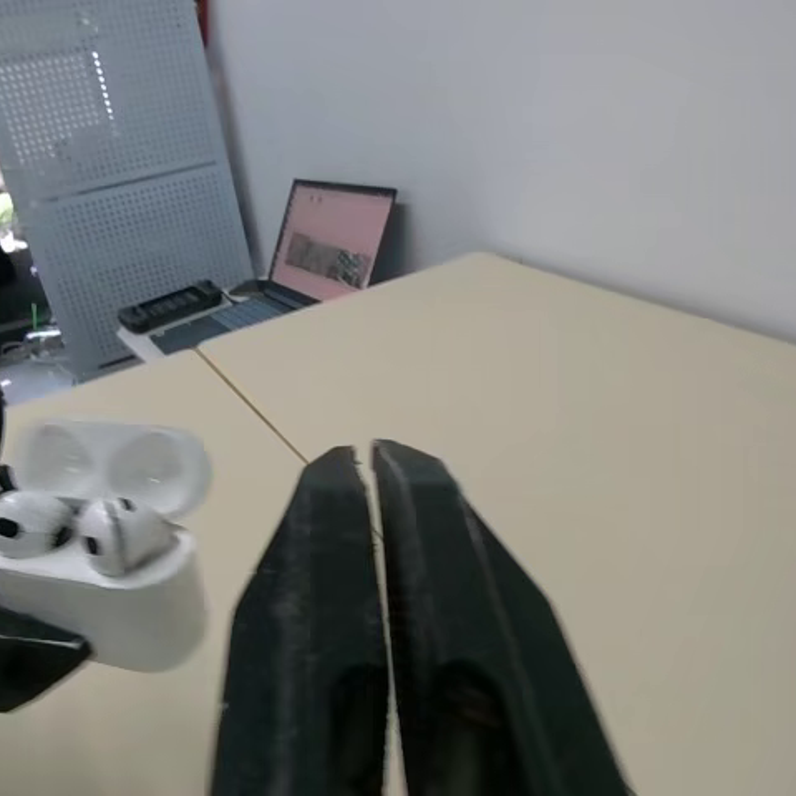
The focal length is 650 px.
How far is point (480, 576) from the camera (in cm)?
6.8
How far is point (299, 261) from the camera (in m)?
1.22
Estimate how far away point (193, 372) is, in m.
0.66
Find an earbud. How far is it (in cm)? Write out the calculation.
Position in the image: (123, 534)
Opposite edges: (84, 549), (156, 514)
Span in the image = √((156 - 84)² + (549 - 514)²) = 80 px
Real span ≈ 1.7 cm
Depth = focal length × real span / span in the image = 650 × 1.7 / 80 = 13.8 cm
